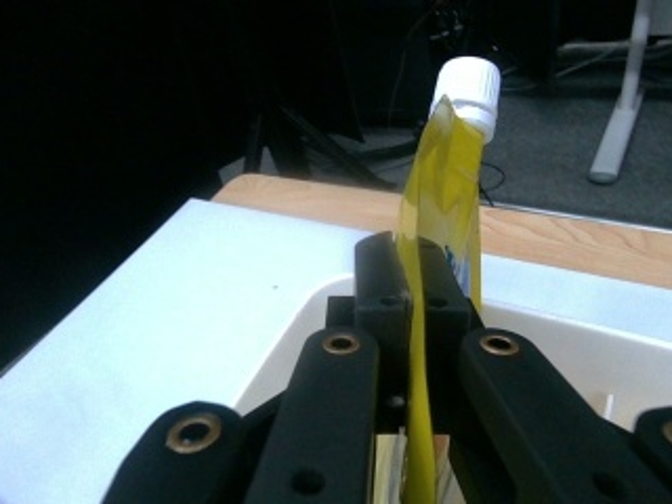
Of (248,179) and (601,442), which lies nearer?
(601,442)

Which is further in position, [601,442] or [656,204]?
[656,204]

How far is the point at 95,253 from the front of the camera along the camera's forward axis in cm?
109.2

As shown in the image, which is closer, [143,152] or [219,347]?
[219,347]

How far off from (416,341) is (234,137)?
1.43 meters

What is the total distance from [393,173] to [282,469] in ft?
5.35

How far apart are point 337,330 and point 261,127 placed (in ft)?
4.65

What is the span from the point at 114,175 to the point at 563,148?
4.641 feet

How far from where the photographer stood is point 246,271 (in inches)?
16.55

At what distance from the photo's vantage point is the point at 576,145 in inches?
61.21

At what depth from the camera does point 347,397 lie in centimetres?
6.1

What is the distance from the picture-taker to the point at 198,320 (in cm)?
39.0

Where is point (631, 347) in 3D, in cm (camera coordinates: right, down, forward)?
(13.7, 4.4, 20.8)

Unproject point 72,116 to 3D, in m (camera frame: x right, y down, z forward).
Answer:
(-0.572, -0.295, 0.999)

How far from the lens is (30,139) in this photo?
0.94 meters

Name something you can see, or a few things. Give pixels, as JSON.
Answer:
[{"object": "white screw cap", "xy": [469, 91]}, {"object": "yellow pouch", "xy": [433, 211]}]

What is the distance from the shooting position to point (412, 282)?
0.286 feet

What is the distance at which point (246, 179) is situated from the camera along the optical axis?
22.26 inches
